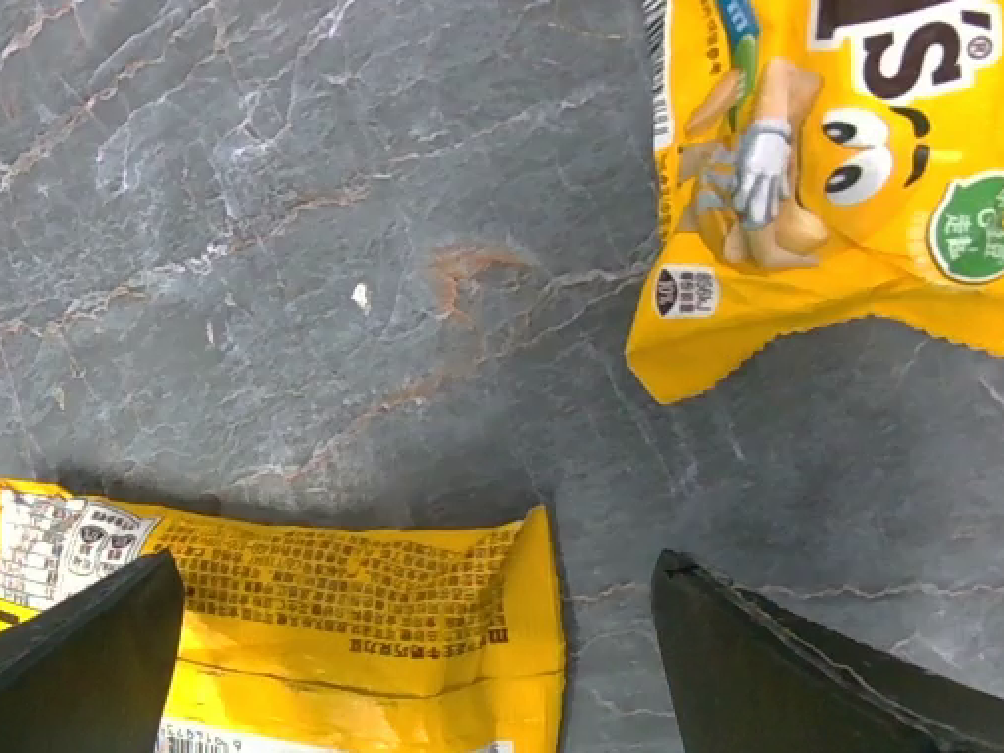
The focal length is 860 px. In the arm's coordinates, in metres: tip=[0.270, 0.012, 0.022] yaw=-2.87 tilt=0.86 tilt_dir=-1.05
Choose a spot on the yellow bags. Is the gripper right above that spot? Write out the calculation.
Yellow bags: at (849, 172)
Spot straight below the gripper: (418, 567)
Error right in the picture ≈ 0.067 m
Error up in the picture ≈ 0.062 m
Picture right, in the arm's axes = (cos(yaw), sin(yaw)) = (cos(-2.87), sin(-2.87)) = (-0.963, -0.268)
Picture up, in the arm's axes = (-sin(yaw), cos(yaw)) = (0.268, -0.963)
Move = error right × picture right + error up × picture up = 0.067 × (-0.963, -0.268) + 0.062 × (0.268, -0.963) = (-0.048, -0.078) m
New position = tip + move = (0.270, 0.012) + (-0.048, -0.078) = (0.222, -0.066) m
Distance to move = √((-0.048)² + (-0.078)²) = 0.092 m
Lined up (within 0.02 m)? 0.092 ≥ 0.02, so no
